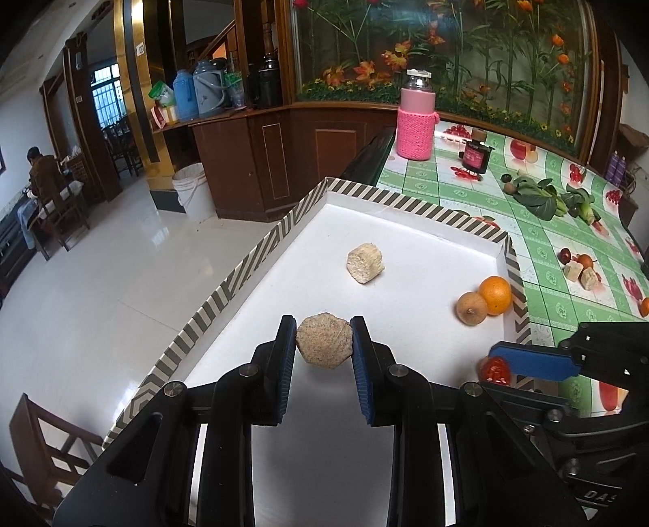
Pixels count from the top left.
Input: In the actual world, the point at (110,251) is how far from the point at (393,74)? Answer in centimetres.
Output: Just about 238.5 centimetres.
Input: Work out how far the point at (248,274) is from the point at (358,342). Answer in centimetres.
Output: approx 12.1 centimetres
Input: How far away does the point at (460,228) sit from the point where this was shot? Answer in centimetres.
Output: Close to 24.5 centimetres.
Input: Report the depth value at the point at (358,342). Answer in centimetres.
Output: About 9.8 centimetres from the camera.
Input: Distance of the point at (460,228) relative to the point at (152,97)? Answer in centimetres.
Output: Roughly 189.4 centimetres.
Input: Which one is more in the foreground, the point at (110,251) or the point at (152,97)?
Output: The closer one is the point at (152,97).
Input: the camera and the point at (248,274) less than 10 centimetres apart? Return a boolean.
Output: False
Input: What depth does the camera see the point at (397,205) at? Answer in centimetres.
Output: I'd say 26.6 centimetres.
